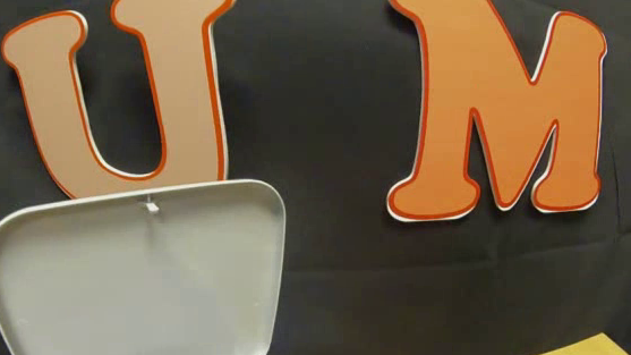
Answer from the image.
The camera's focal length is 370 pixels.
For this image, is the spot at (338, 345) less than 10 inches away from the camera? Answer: No.
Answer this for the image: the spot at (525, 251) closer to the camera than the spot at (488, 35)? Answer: No.
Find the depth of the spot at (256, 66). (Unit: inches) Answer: 14.3
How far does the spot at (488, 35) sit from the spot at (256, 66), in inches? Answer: 11.1
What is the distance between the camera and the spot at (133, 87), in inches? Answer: 13.8
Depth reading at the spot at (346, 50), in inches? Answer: 14.5
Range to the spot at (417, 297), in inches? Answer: 18.6
